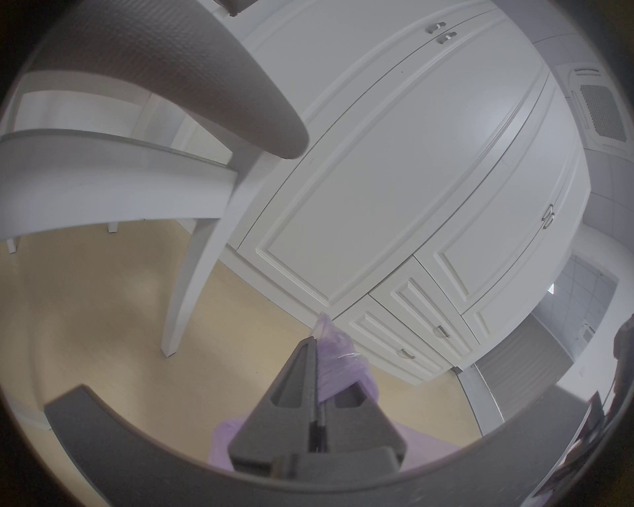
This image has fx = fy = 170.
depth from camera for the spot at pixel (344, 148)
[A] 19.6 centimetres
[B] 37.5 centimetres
B
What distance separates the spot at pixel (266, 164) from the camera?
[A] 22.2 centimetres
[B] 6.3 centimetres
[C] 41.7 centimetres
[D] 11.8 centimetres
D
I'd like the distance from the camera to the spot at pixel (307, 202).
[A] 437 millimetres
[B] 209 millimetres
A
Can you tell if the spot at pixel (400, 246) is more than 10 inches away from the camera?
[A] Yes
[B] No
A
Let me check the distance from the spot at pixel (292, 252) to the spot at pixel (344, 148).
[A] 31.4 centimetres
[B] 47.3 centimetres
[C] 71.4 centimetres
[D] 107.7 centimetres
A
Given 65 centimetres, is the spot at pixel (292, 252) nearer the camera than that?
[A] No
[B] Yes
B
